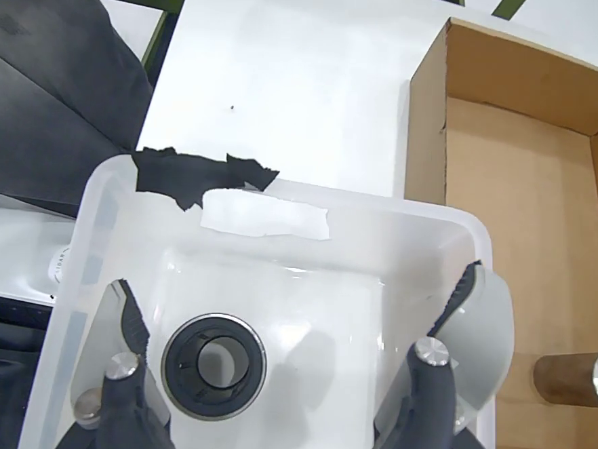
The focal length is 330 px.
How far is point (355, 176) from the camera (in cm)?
27.8
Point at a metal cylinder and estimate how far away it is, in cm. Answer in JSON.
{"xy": [586, 382], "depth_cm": 20.3}
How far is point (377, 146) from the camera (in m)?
0.288
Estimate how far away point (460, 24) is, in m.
0.243
